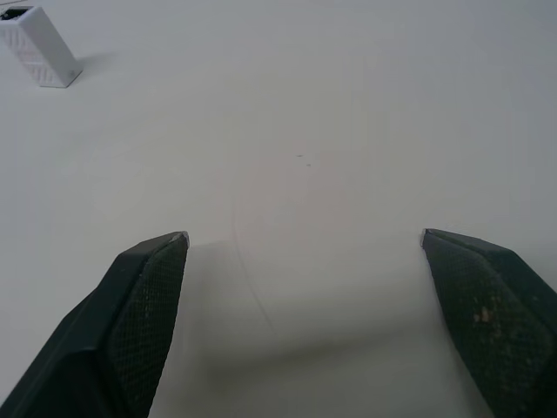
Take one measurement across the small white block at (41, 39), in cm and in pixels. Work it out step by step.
Real size ≈ 2.5 cm
Edges: (17, 57), (56, 30)
Apparent size = √((56 - 17)² + (57 - 30)²) = 47 px
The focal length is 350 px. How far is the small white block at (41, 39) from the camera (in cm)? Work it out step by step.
Depth = focal length · real size / apparent size = 350 · 2.5 / 47 = 18.6 cm
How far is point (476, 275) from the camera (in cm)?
7.3
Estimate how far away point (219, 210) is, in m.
0.12
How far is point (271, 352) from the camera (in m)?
0.09
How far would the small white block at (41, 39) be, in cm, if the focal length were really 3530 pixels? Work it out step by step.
Depth = focal length · real size / apparent size = 3530 · 2.5 / 47 = 187.8 cm
